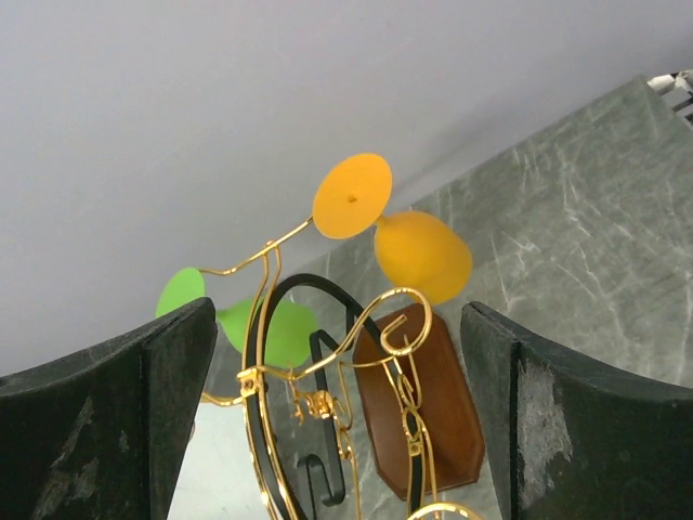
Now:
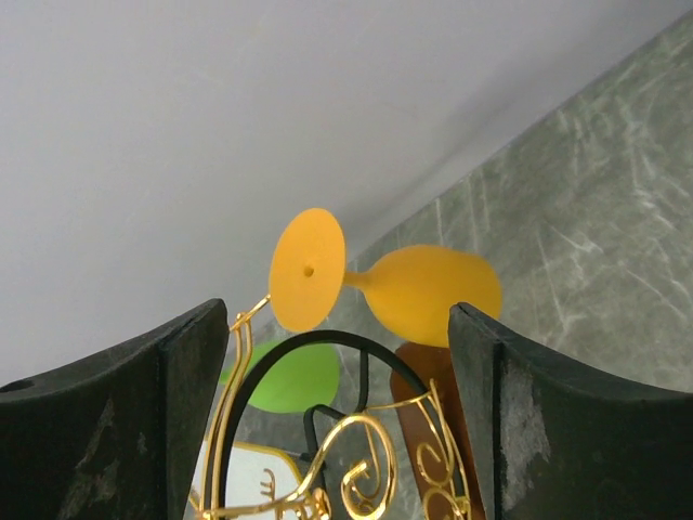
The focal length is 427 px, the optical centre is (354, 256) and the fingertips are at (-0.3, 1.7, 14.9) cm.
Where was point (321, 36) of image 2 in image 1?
[371, 44]
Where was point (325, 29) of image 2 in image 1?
[376, 40]
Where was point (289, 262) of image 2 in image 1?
[335, 192]
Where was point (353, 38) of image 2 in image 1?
[392, 52]
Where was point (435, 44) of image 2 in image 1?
[446, 73]
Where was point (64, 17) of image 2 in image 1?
out of view
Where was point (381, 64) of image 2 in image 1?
[404, 79]
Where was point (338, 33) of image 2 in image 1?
[384, 45]
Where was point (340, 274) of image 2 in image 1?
[382, 204]
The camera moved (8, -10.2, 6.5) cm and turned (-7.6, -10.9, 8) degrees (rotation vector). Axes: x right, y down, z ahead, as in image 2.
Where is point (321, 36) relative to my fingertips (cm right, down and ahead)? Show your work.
Match in image 1: (371, 44)
Lens distortion: small
Corrected for the turn = (371, 44) rotated by (7.6, 10.9, -8) degrees = (421, -44)
Parallax in x = 421 - 321 = 100 px
Pixels from centre = 421 - 354 = 67 px
Depth = (focal length · move right - pixels from centre · move ahead) / parallax = (427 · 8 - 67 · 6.5) / 100 = (3416 - 435.5) / 100 = 2980.5 / 100 = 29.8 cm
Right of the camera ≈ -2.4 cm
Down from the camera ≈ -15.5 cm
Offset = (right, down, depth) - fingertips = (-2.4, -15.5, 29.8) - (-0.3, 1.7, 14.9) = (-2.1, -17.2, 14.9) cm
Between the fingers? no
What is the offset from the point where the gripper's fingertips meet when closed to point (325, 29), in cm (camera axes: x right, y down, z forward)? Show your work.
Match in image 1: (376, 40)
Lens distortion: small
Corrected for the turn = (376, 40) rotated by (7.6, 10.9, -8) degrees = (426, -50)
Parallax in x = 426 - 325 = 101 px
Pixels from centre = 426 - 354 = 72 px
Depth = (focal length · move right - pixels from centre · move ahead) / parallax = (427 · 8 - 72 · 6.5) / 101 = (3416 - 468) / 101 = 2948 / 101 = 29.2 cm
Right of the camera ≈ -2.0 cm
Down from the camera ≈ -15.7 cm
Offset = (right, down, depth) - fingertips = (-2.0, -15.7, 29.2) - (-0.3, 1.7, 14.9) = (-1.7, -17.4, 14.3) cm
Between the fingers? no
